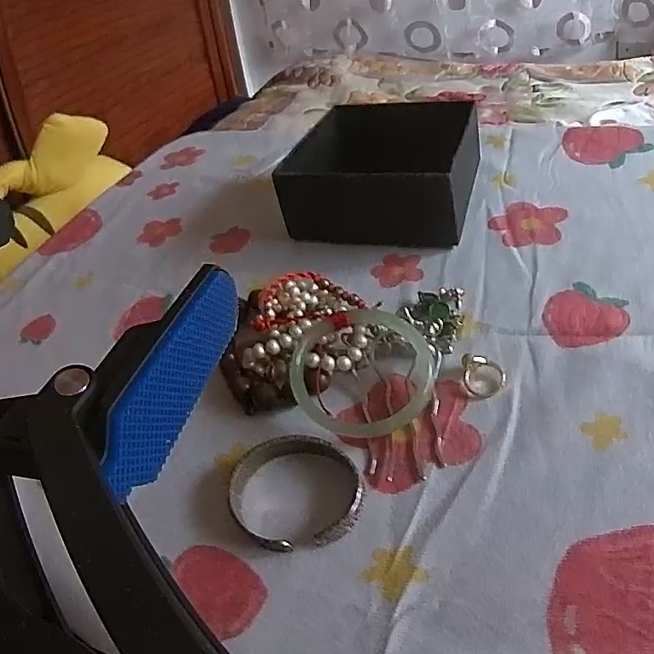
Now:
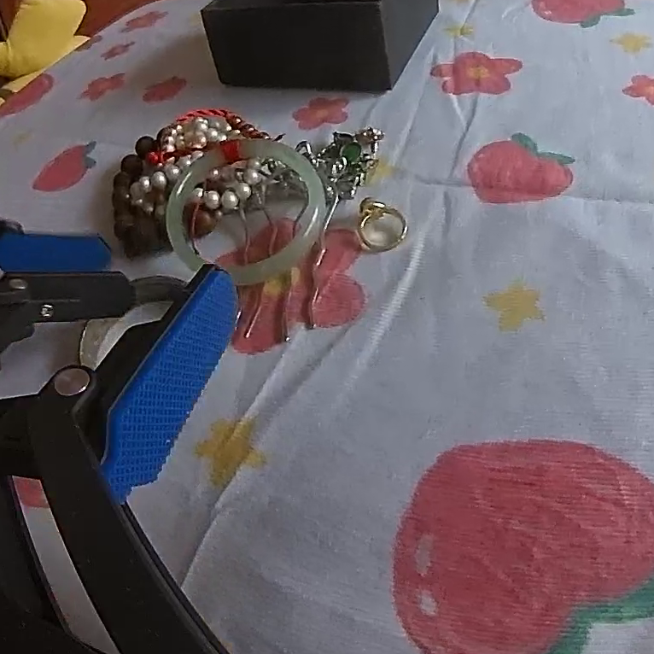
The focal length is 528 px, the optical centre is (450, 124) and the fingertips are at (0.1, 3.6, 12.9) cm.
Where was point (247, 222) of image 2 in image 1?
[358, 378]
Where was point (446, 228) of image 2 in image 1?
[536, 373]
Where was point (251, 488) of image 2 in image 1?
[421, 598]
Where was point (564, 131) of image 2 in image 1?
[615, 275]
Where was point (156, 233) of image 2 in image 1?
[277, 394]
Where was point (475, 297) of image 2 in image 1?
[572, 428]
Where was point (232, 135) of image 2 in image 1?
[330, 300]
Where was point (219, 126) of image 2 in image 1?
[311, 290]
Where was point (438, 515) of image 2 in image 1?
[575, 591]
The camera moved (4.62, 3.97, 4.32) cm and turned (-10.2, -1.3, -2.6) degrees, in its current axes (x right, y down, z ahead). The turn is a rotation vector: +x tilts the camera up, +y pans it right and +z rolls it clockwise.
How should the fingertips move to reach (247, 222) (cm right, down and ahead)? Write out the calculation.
Match in image 1: (358, 378)
Lens distortion: significant, but it mostly cancels in the depth
Corrected for the turn = (358, 378) rotated by (10.2, 1.3, 2.6) degrees = (367, 266)
Shift in x = 367 - 247 = 120 px
Pixels from centre = 367 - 450 = -83 px
Depth = (focal length * move right - pixels from centre * move ahead) / shift = (528 * 4.62 - (-83) * 4.32) / 120 = (2439.36 - (-358.56)) / 120 = 2797.92 / 120 = 23.3 cm
Right of the camera ≈ -9.6 cm
Down from the camera ≈ 4.6 cm
Offset = (right, down, depth) - fingertips = (-9.6, 4.6, 23.3) - (0.1, 3.6, 12.9) = (-9.7, 1.0, 10.4) cm
If I closed now, would that point be between the fingertips? no
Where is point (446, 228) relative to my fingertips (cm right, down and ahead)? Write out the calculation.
Match in image 1: (536, 373)
Lens distortion: too large to triangulate
Depth by eye ≈ 22.0 cm
Right of the camera = (x - centre x) * depth / focal length = (446 - 450) * 22.0 / 528 = -0.2 cm
Down from the camera = (y - centre y) * depth / focal length = (228 - 124) * 22.0 / 528 = 4.3 cm
Offset = (right, down, depth) - fingertips = (-0.2, 4.3, 22.0) - (0.1, 3.6, 12.9) = (-0.3, 0.7, 9.1) cm
If I closed now, would that point be between the fingertips? no
